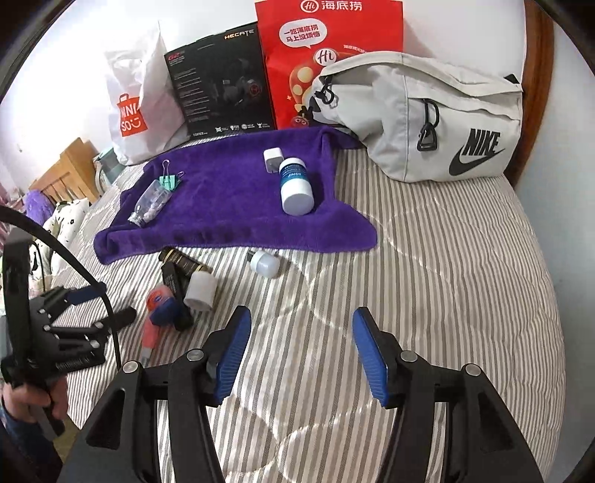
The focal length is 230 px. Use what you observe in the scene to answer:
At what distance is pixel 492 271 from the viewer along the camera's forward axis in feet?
0.658

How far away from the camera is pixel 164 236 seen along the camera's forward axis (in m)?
0.243

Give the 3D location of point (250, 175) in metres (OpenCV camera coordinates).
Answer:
(-0.079, -0.117, 0.326)

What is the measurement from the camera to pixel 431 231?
241 mm

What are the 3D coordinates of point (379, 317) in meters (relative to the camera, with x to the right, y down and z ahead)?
(0.070, 0.058, 0.193)

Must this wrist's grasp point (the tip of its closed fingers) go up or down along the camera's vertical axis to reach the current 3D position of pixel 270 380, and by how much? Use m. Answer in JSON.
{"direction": "down", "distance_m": 0.071}

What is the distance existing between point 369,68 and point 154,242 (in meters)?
0.342

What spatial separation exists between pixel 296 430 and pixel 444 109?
37.3 centimetres

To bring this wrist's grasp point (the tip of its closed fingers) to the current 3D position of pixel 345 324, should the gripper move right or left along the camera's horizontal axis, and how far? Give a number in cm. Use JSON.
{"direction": "right", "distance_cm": 3.7}

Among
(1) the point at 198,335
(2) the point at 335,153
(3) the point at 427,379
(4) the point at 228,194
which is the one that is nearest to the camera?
(3) the point at 427,379

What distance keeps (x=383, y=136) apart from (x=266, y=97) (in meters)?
0.243

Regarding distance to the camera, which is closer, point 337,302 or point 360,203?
point 337,302

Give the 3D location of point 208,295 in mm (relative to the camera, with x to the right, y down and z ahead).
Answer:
(-90, 41, 202)

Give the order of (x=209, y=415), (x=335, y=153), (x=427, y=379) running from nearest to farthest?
1. (x=427, y=379)
2. (x=209, y=415)
3. (x=335, y=153)

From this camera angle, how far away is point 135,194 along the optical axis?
12.00 inches

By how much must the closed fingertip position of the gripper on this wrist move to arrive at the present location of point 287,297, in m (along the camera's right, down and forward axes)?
(-0.015, 0.006, 0.086)

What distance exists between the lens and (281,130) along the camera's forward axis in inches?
13.30

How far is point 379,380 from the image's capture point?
0.073 m

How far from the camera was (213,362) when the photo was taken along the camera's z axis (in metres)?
0.072

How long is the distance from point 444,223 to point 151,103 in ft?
1.856

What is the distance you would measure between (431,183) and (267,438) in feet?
1.217

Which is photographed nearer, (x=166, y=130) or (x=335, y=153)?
(x=335, y=153)

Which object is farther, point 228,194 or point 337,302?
point 228,194

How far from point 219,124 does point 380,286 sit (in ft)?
1.464

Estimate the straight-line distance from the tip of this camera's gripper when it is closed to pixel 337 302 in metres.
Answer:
0.084

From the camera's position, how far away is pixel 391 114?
0.220 meters

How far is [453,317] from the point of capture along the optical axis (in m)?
0.182
